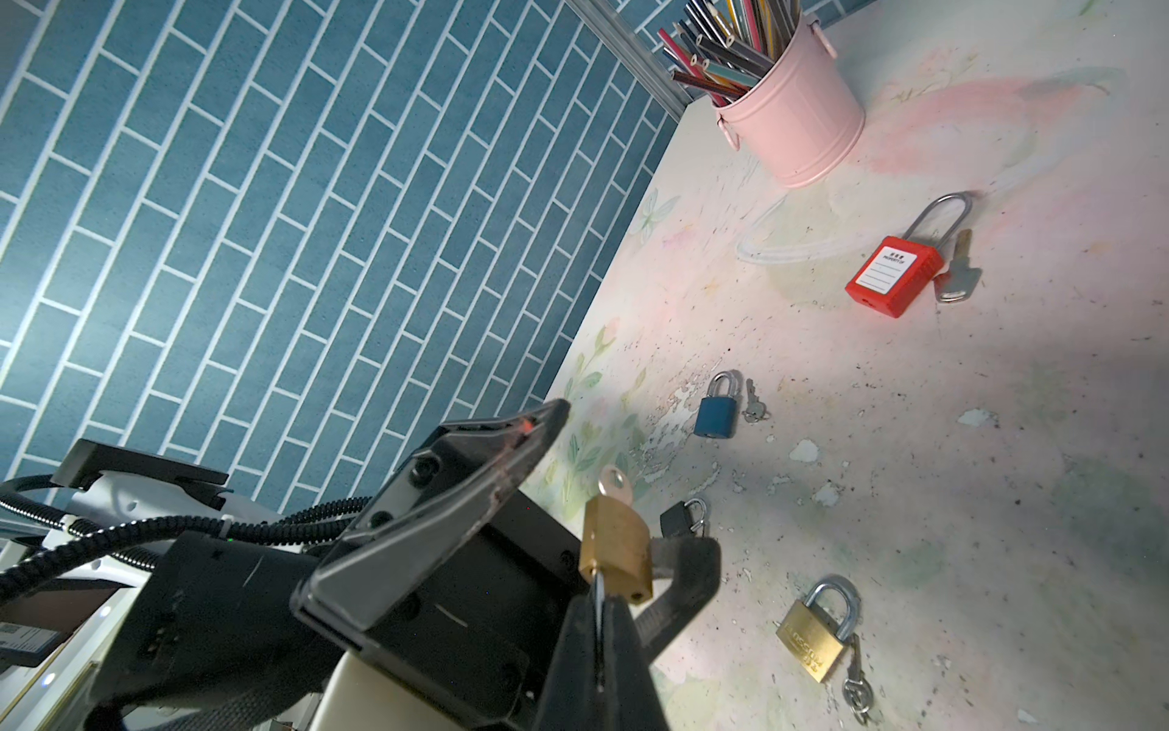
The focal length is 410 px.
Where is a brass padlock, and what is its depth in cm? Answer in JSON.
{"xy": [617, 544], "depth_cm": 10.6}
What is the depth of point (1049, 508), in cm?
20.4
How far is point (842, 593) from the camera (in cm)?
25.4
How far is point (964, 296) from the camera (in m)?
0.27
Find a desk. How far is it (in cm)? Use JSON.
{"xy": [948, 482], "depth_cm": 24.0}
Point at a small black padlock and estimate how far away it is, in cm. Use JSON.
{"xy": [679, 518], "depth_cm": 37.4}
